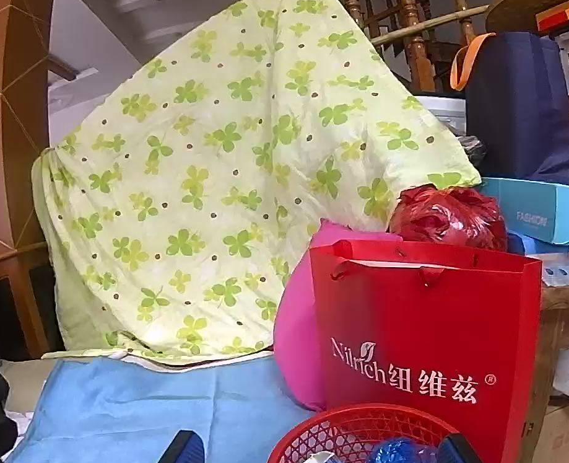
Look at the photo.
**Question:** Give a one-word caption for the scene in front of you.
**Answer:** Clutter

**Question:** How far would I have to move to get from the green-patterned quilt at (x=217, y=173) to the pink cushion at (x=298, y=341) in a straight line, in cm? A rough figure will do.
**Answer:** Somewhere around 75 cm.

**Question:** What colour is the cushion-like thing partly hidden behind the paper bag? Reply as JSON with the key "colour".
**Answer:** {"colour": "pink"}

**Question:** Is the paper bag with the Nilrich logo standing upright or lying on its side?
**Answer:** It is standing upright.

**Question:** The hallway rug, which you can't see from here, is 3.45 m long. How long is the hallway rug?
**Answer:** 3.45 m long

